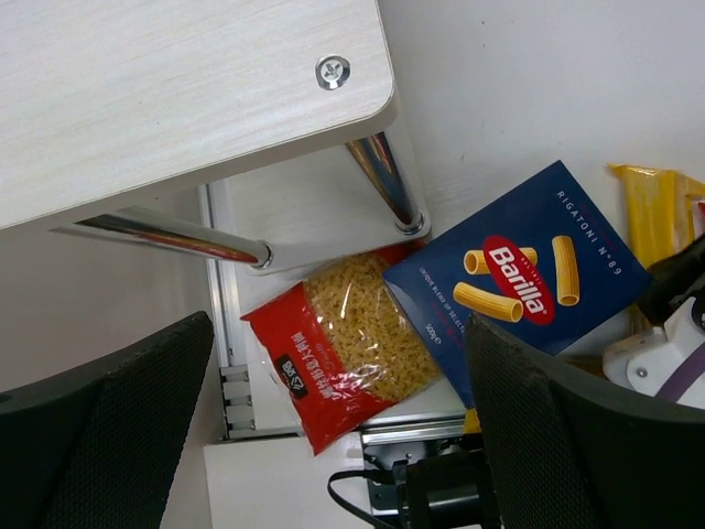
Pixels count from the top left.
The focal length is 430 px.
- Gripper fingertips to the red-trimmed pack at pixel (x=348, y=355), straight line: at most 0.2 m?
= no
- In the image, does the blue pasta box at pixel (x=537, y=261) appear to the left of the gripper?
= no
- Assuming the red-trimmed pack stays put, should the blue pasta box at pixel (x=537, y=261) be carried down or up in the picture to reach it?
= down
